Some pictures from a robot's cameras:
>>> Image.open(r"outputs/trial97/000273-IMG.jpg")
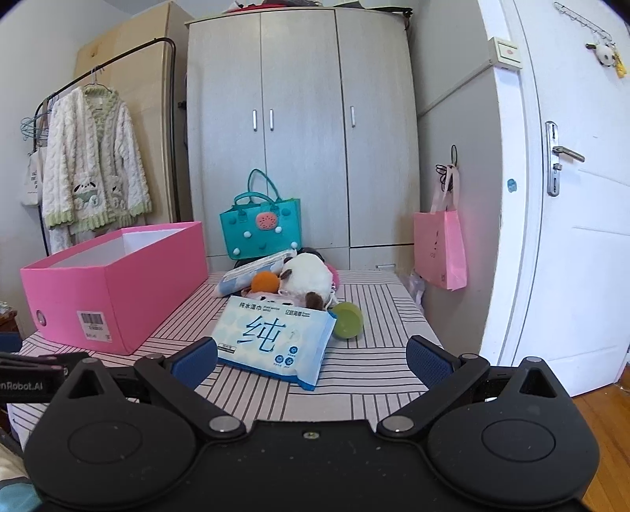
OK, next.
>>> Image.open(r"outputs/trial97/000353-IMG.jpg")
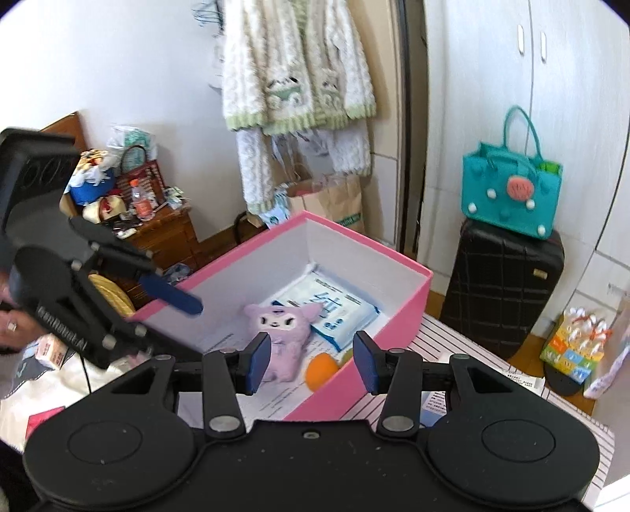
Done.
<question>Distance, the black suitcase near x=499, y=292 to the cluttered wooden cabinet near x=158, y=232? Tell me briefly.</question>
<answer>Roughly 123.6 cm in a straight line.</answer>
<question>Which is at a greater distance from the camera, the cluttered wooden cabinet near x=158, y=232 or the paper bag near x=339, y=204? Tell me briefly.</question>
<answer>Farther: the paper bag</answer>
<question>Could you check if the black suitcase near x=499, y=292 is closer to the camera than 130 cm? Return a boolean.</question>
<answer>True</answer>
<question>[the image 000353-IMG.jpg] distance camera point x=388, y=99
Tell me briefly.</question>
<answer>Estimated at 100.3 cm.</answer>
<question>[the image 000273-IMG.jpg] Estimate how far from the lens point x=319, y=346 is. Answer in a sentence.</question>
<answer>The depth is 27.2 cm.</answer>
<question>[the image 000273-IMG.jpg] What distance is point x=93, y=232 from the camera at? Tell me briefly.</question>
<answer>Approximately 107.9 cm.</answer>
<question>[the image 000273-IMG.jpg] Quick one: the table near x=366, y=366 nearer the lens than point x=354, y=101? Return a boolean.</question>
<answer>True</answer>
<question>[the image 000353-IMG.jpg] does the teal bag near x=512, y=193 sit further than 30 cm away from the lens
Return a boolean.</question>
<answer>True</answer>
